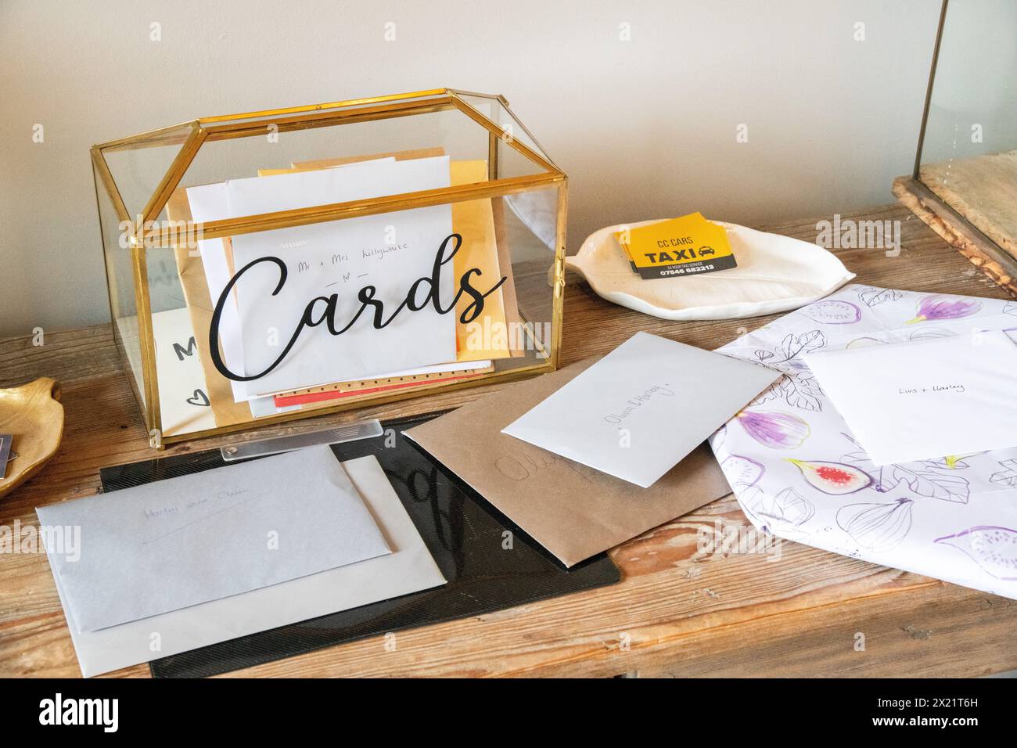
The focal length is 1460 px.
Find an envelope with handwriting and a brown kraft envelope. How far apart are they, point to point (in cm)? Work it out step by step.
Envelope with handwriting: at (641, 406), depth ≈ 99.9 cm
Brown kraft envelope: at (555, 478), depth ≈ 95.6 cm
Gap in the image plane ≈ 7.7 cm
Depth gap = 99.9 - 95.6 = 4.3 cm
Total distance = √(gap in the image plane² + depth gap²) = √(7.7² + 4.3²) = 8.8 cm
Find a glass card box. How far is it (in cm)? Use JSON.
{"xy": [328, 256], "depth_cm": 97.5}
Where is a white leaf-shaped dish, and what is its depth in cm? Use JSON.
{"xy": [720, 290], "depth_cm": 116.9}
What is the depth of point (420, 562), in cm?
89.8
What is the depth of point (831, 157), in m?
1.39
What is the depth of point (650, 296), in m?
1.16
